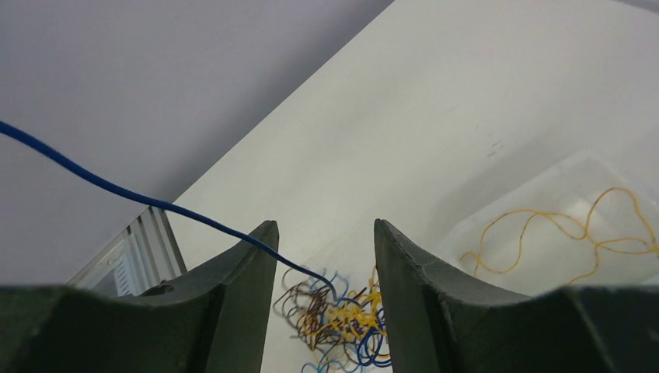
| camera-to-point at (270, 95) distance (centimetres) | 64.2 |
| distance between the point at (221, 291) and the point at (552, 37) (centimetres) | 53.8 |
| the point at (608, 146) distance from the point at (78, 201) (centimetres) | 76.4 |
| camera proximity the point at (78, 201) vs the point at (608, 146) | point at (608, 146) |
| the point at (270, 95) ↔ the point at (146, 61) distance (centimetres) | 22.0 |
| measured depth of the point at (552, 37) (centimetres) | 44.2 |
